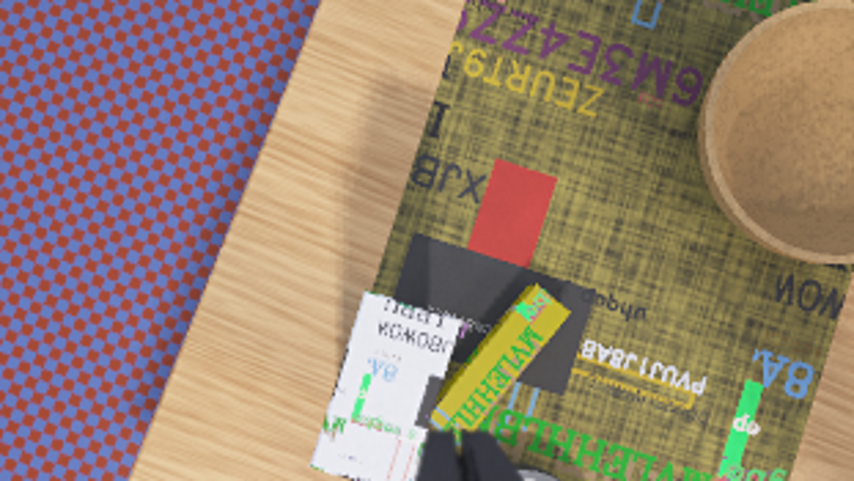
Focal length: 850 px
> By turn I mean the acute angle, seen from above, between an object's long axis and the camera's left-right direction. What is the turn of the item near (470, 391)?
approximately 50°
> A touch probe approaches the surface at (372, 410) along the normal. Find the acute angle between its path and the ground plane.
approximately 90°
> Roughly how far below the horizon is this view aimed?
approximately 83°
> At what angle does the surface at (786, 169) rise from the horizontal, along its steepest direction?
approximately 0°
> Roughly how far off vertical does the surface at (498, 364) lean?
approximately 89°
